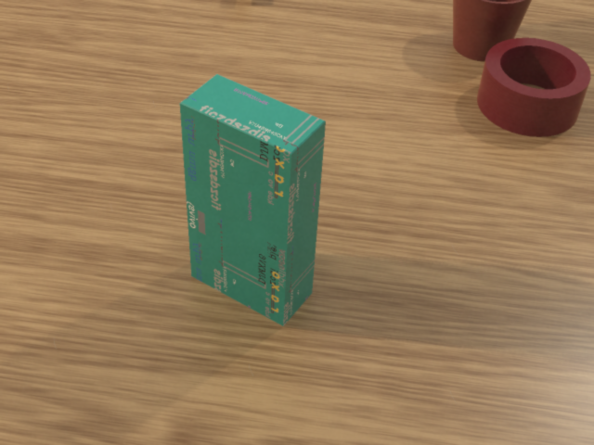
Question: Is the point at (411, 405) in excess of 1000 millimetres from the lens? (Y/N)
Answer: N

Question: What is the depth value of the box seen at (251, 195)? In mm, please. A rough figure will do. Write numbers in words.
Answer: six hundred twenty-three millimetres

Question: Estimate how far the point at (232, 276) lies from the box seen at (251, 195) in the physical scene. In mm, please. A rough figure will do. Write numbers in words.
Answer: one hundred one millimetres

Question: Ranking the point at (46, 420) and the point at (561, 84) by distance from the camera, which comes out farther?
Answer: the point at (561, 84)

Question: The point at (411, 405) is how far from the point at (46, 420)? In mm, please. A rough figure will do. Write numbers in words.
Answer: two hundred sixty-six millimetres

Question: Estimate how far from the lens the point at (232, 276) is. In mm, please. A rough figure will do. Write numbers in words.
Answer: seven hundred millimetres

